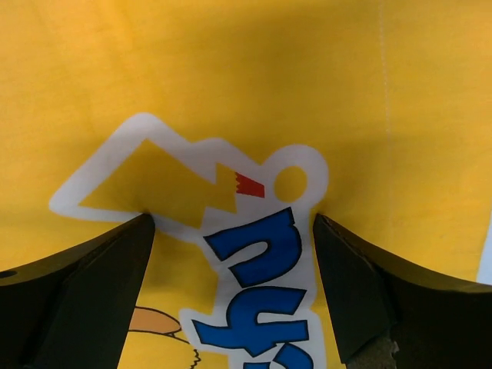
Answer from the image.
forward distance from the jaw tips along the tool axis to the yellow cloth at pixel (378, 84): 2.3 centimeters
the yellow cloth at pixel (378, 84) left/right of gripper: right
